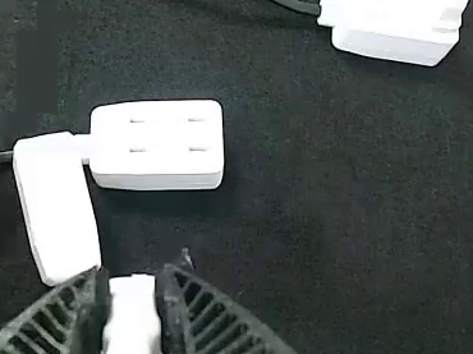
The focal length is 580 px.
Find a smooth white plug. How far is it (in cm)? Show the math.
Location: (132, 338)
Edge pixels: (102, 341), (160, 341)
Size in pixels = 160 - 102 = 58 px
Actual size ≈ 1.2 cm
Distance from the camera = focal length * actual size / size in pixels = 580 * 1.2 / 58 = 12.0 cm
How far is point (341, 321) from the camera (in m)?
0.21
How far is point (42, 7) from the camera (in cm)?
24.6
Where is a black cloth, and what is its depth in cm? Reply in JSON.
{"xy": [410, 228], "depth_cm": 22.9}
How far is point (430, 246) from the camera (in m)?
0.23
